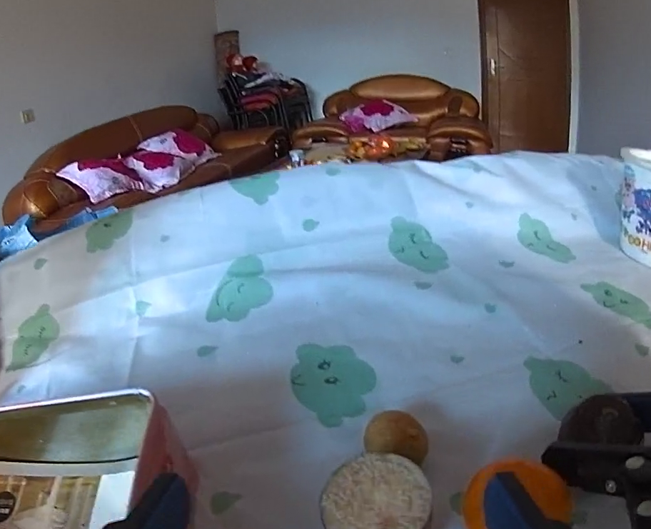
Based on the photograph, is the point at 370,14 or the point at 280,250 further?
the point at 370,14

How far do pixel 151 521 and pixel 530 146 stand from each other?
4533 millimetres

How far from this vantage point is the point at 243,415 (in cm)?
20.7

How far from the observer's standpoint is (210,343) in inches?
10.60

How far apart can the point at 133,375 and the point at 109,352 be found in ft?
0.14

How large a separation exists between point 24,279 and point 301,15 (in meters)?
4.41

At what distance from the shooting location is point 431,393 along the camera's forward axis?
20.7 centimetres

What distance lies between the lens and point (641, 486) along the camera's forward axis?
95 millimetres

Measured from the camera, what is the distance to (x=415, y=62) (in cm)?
384.4

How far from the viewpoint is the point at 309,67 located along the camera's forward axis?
13.515ft

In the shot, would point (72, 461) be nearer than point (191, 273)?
Yes

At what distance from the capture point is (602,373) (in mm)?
203

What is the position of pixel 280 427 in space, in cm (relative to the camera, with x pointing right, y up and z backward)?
(-2.2, -7.7, -19.7)

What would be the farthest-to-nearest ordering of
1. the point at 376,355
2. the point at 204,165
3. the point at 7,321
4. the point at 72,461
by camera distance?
the point at 204,165 > the point at 7,321 > the point at 376,355 > the point at 72,461

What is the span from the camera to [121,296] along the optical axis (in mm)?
313

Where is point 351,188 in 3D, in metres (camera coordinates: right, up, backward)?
(0.022, 0.066, -0.376)

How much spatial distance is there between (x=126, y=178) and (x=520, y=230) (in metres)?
2.27

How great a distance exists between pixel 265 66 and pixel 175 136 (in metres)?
1.81

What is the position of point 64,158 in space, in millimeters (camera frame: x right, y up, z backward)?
(-1560, 725, -2275)

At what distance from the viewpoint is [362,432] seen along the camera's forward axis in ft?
0.62

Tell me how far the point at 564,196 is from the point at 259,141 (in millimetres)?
3175

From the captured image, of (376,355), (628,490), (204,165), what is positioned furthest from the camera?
(204,165)

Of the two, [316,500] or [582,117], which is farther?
[582,117]
